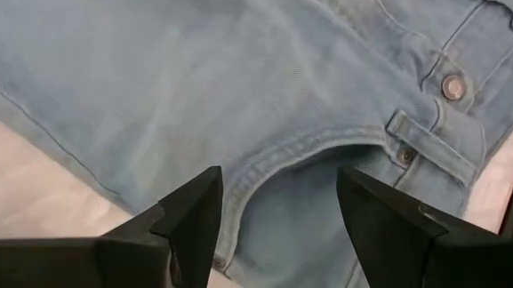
(1) How should the jaws travel relative to themselves to get to the denim at (x=164, y=71)?
Solution: left by 7.0 cm; up by 2.7 cm; forward by 10.1 cm
